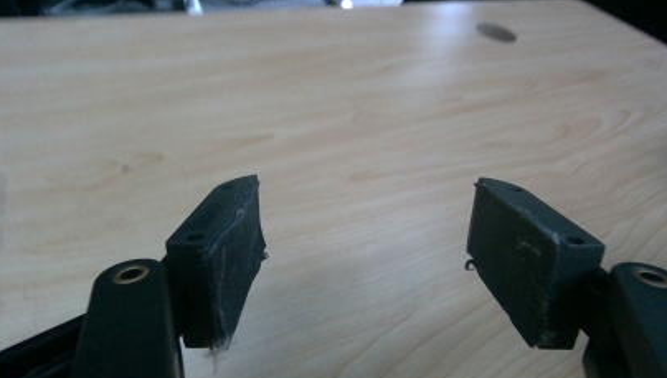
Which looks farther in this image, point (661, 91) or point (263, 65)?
point (661, 91)

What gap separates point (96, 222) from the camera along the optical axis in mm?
187

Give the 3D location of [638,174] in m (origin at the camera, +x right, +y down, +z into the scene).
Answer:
(0.239, -0.012, 0.279)

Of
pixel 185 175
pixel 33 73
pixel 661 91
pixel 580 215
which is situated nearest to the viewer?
pixel 185 175

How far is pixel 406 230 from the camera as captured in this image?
0.694 ft

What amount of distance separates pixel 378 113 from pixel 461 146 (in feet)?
0.225

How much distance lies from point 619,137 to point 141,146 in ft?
1.253

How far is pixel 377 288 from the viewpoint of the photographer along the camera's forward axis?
0.184 meters

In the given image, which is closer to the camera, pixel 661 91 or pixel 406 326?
pixel 406 326

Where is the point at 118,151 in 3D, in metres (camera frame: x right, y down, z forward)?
(-0.134, -0.024, 0.222)

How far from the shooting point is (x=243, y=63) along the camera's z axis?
307 mm

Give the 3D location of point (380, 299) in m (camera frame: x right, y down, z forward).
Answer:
(0.024, 0.056, 0.179)

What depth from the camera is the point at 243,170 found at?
0.225 meters

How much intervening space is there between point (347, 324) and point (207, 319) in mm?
109

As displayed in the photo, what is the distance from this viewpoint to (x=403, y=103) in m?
0.301

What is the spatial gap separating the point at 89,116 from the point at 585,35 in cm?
56.0

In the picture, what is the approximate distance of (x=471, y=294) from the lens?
0.618 ft

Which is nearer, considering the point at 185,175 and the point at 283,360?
the point at 283,360

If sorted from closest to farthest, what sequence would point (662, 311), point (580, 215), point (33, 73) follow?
point (662, 311) → point (580, 215) → point (33, 73)

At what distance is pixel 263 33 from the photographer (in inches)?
13.64

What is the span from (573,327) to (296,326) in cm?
11.9

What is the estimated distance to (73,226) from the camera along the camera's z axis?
0.600ft
